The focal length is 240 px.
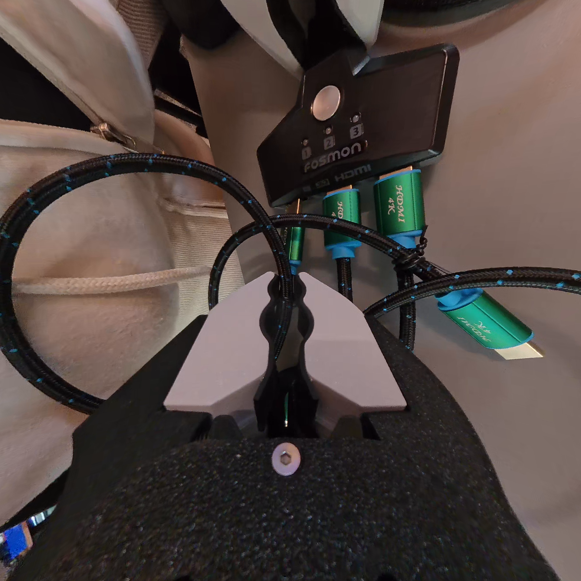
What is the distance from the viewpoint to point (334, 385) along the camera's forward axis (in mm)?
69

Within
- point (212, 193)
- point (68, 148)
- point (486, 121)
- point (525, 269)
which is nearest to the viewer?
point (525, 269)

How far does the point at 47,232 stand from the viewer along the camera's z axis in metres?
0.123

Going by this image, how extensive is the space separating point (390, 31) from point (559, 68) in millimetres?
71

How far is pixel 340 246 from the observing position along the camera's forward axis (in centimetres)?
12.0

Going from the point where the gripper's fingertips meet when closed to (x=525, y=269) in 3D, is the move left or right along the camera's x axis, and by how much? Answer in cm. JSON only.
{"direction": "right", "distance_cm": 7.9}

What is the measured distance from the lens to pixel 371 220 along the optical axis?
0.442ft

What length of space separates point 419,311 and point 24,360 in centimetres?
19.3

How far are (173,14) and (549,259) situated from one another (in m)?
0.261

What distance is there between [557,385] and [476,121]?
0.387 feet

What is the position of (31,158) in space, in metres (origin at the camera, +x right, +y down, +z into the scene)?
(-0.130, -0.066, 0.122)

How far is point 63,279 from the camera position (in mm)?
125

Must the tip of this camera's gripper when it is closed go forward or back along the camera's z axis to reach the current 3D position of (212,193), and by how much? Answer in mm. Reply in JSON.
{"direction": "forward", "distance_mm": 65}

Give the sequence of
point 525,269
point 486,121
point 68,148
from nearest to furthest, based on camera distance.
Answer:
point 525,269
point 486,121
point 68,148

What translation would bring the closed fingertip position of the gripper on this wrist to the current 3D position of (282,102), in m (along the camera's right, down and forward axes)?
(-0.003, -0.109, 0.008)

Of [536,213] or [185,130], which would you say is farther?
[185,130]

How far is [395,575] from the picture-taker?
0.122 feet

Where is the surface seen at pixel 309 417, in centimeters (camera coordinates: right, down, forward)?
(1.2, 8.2, 15.7)

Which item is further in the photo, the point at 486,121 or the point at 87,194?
the point at 87,194

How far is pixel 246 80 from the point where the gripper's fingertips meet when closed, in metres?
0.137

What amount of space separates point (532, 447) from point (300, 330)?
0.395 ft

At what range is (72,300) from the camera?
134 millimetres

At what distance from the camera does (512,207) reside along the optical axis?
103mm

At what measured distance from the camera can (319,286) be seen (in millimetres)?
113

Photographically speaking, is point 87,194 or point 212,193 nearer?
point 87,194

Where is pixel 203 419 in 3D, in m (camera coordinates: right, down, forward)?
(-0.022, 0.032, 0.061)

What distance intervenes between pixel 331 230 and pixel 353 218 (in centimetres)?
1.9
